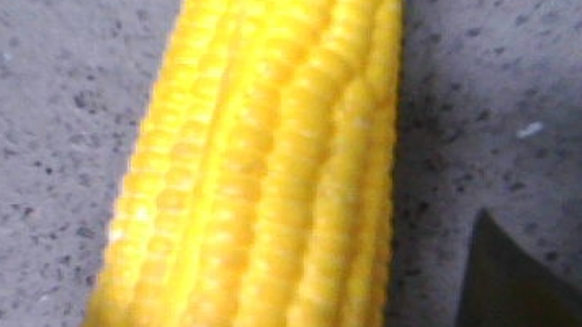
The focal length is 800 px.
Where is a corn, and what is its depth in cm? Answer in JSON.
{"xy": [268, 174], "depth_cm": 13.1}
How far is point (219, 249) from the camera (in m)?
0.13
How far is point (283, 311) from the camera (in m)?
0.12
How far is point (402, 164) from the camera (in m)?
0.17
